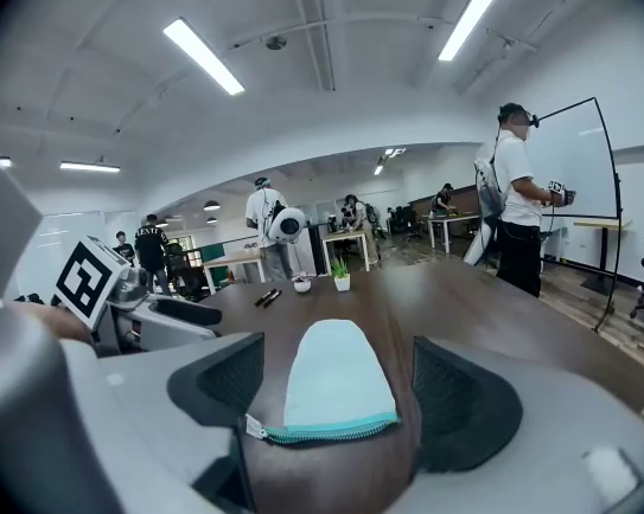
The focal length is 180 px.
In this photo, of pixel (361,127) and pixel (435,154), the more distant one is pixel (435,154).
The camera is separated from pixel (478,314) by 0.30m.
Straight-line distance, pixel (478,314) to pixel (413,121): 3.29m.
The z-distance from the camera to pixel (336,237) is 3.09m.
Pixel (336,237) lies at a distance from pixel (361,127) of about 1.91m.
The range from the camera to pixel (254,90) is 2.38m.
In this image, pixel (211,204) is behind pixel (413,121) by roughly 2.24m.
